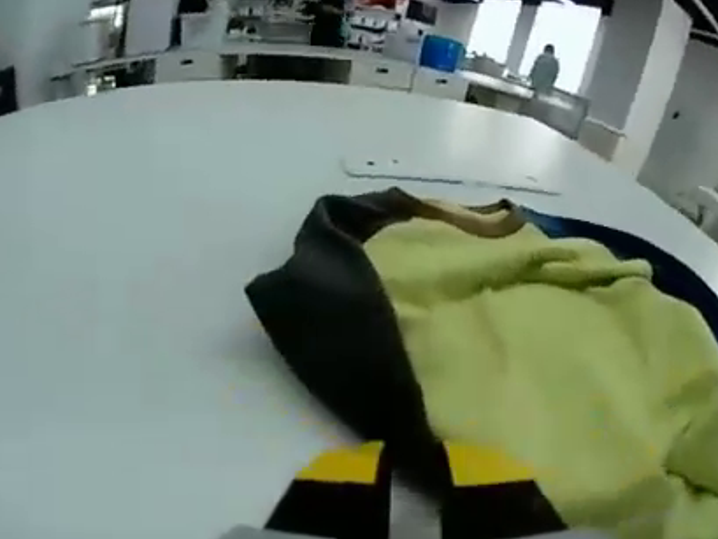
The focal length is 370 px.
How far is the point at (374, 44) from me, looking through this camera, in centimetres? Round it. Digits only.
499

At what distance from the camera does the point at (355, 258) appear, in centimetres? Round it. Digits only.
17

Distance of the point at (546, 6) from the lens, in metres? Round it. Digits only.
4.56

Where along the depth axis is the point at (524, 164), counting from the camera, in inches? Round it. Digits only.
21

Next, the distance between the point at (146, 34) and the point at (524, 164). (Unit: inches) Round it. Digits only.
86

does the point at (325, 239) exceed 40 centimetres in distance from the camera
no

